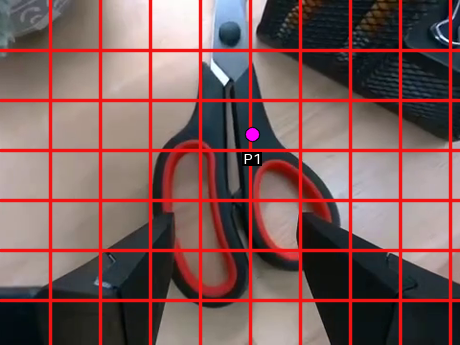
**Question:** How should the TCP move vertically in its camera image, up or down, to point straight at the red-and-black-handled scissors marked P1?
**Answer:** Up

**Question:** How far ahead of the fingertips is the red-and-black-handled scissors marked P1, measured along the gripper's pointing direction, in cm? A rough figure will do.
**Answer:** 4 centimetres

